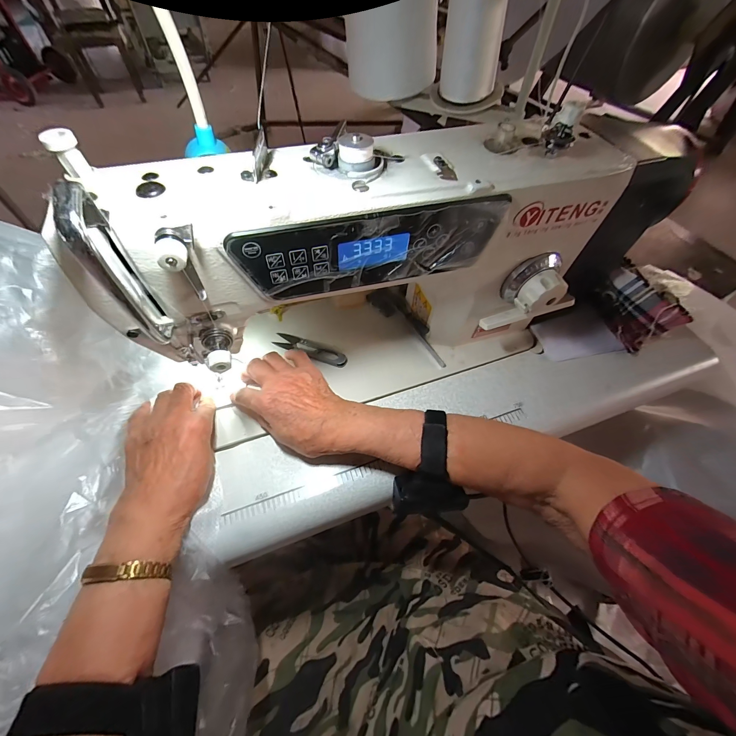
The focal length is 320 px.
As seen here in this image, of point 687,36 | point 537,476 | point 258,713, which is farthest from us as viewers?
point 687,36

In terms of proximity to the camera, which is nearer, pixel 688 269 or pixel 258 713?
pixel 258 713

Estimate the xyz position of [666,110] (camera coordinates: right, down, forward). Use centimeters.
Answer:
(108.2, -93.2, 114.6)

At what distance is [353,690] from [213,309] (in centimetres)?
43.9

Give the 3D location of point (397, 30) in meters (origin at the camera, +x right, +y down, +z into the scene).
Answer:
(0.046, -0.528, 0.494)

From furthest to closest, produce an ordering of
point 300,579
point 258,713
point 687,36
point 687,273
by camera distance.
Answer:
1. point 687,36
2. point 687,273
3. point 300,579
4. point 258,713

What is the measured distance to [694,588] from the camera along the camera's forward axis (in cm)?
17.6

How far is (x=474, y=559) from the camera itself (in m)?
0.451

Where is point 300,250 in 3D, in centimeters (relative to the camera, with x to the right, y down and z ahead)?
(-4.7, -8.2, 22.1)

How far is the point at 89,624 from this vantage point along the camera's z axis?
20.1 cm

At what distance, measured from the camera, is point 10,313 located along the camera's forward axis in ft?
0.824

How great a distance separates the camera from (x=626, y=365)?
392 mm

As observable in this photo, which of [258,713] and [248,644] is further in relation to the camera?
[258,713]

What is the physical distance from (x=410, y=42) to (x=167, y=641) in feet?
2.655

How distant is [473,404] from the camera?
1.213 ft

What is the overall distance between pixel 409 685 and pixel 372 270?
0.395 meters

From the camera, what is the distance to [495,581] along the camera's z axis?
42.5 cm

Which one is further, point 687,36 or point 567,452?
point 687,36

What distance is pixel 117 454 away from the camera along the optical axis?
29.1cm

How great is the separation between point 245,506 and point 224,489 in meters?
0.027

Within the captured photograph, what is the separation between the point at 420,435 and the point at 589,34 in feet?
6.170

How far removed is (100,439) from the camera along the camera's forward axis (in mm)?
289

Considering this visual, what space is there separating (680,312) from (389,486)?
0.381 m
